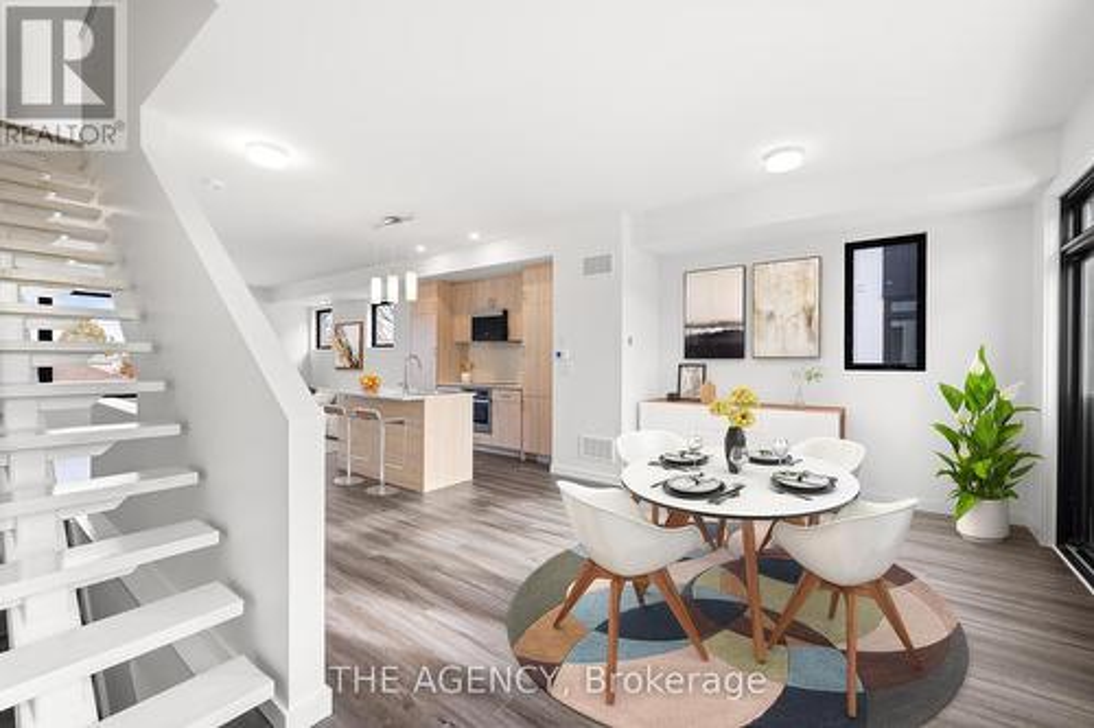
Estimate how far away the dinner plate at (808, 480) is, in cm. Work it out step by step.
Endpoints: (772, 482), (836, 482)
Actual span ≈ 30.7 cm
Span in pixels = 836 - 772 = 64 px
Focal length ≈ 500 px
Depth = focal length × actual span / span in pixels = 500 × 30.7 / 64 = 239.8 cm
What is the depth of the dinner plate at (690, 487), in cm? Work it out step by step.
Endpoints: (662, 485), (725, 485)
Actual span ≈ 28.6 cm
Span in pixels = 725 - 662 = 63 px
Depth = focal length × actual span / span in pixels = 500 × 28.6 / 63 = 227.0 cm
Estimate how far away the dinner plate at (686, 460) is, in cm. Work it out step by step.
Endpoints: (658, 459), (708, 459)
Actual span ≈ 28.6 cm
Span in pixels = 708 - 658 = 50 px
Depth = focal length × actual span / span in pixels = 500 × 28.6 / 50 = 286.0 cm
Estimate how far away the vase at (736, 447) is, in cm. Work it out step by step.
Endpoints: (735, 426), (735, 473)
Actual span ≈ 25.2 cm
Span in pixels = 473 - 426 = 47 px
Depth = focal length × actual span / span in pixels = 500 × 25.2 / 47 = 268.1 cm
